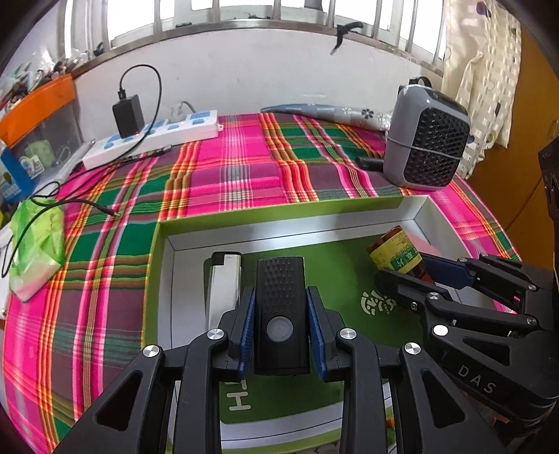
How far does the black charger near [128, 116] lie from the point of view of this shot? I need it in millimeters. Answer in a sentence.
Seen from the camera, the black charger near [128, 116] lies at a depth of 237 mm.
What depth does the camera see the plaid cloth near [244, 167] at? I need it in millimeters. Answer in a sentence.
Measured from the camera, the plaid cloth near [244, 167] is 231 mm away.
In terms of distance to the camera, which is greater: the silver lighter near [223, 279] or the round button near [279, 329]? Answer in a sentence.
Seen from the camera, of the silver lighter near [223, 279] and the round button near [279, 329] the further one is the silver lighter.
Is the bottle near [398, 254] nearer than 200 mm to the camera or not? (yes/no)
Yes.
